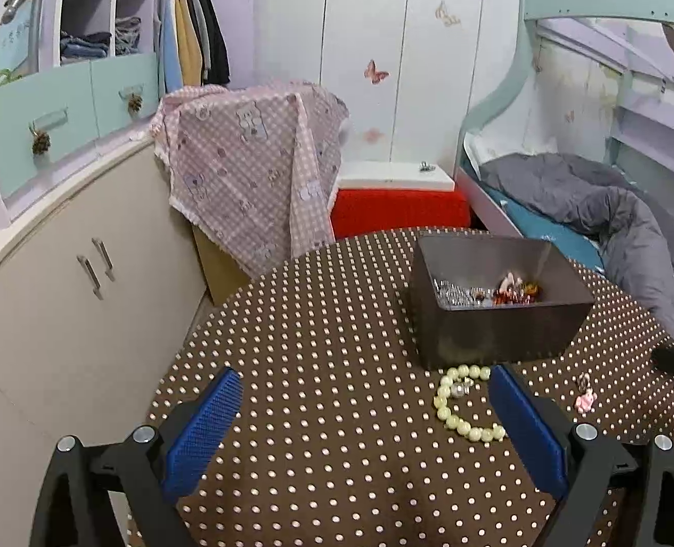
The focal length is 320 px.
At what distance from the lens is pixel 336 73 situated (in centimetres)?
134.5

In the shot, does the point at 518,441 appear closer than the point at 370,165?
Yes

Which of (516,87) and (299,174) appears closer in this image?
(299,174)

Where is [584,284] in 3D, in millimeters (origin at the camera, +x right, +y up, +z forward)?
(203, -8, 203)

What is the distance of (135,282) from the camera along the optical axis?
748 millimetres

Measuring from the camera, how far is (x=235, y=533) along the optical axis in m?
0.129

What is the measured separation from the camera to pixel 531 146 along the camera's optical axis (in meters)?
1.497

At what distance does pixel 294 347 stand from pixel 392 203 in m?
1.255

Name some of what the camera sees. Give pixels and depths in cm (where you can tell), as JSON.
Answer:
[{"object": "small pink charm", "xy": [586, 400], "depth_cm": 17.9}, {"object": "dark grey box", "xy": [502, 322], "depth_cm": 19.5}, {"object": "round polka-dot table", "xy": [338, 476], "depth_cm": 16.4}, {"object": "pink checked cloth", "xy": [256, 169], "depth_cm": 91.4}, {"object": "grey quilt", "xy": [619, 220], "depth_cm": 75.6}, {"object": "cream cabinet", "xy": [56, 281]}]

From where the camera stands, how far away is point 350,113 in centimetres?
147.5

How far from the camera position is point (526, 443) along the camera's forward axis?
7.0 cm

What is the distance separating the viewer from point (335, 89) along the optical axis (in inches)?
55.02

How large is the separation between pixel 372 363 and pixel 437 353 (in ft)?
0.168

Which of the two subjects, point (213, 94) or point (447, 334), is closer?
point (447, 334)

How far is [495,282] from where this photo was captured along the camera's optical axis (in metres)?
0.290

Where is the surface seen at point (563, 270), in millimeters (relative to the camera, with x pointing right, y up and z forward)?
(205, 3, 234)

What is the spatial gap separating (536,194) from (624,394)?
3.812ft

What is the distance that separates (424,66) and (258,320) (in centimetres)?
158.1
